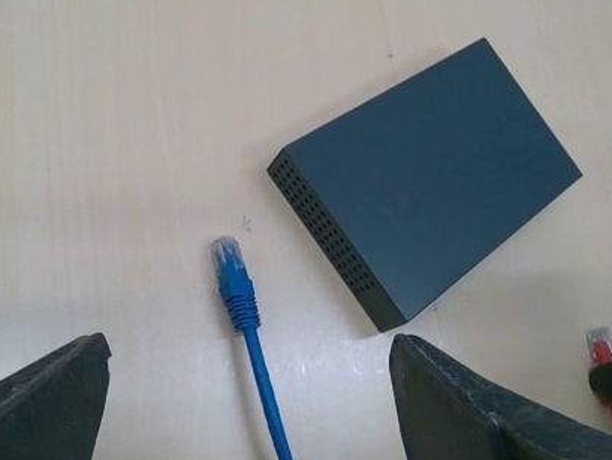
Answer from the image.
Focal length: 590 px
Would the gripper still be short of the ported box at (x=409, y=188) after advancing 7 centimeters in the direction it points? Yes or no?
Yes.

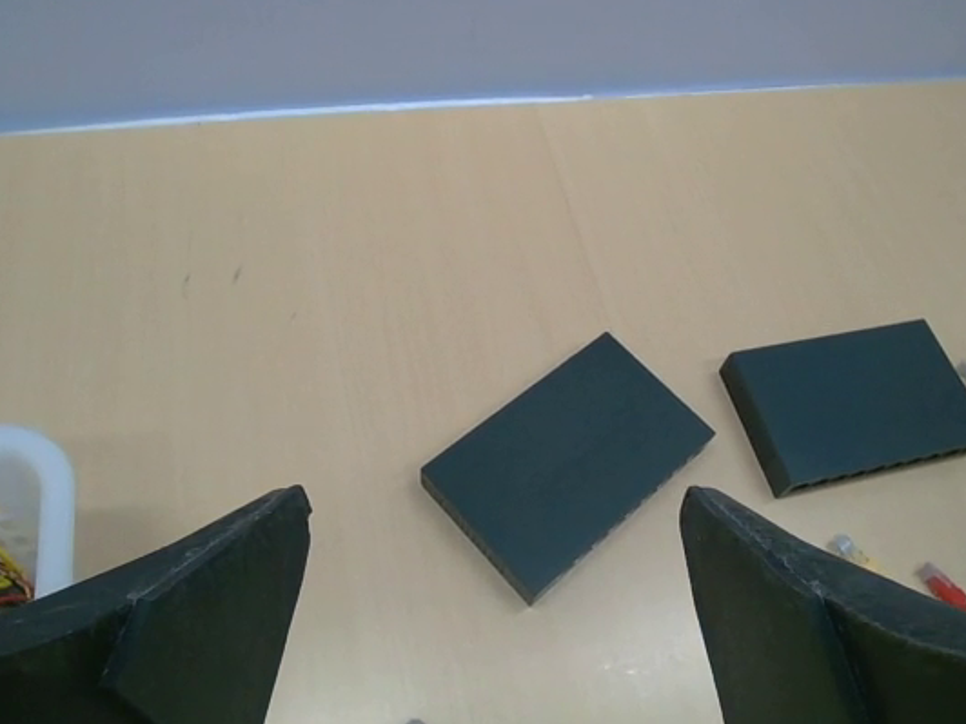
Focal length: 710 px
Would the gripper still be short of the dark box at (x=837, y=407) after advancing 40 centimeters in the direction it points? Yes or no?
No.

